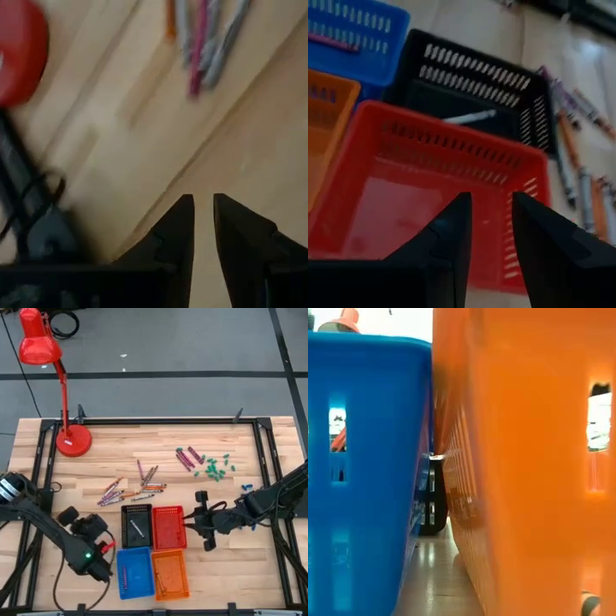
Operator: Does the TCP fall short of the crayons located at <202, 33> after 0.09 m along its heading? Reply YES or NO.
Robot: YES
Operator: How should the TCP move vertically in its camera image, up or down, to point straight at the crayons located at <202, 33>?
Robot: up
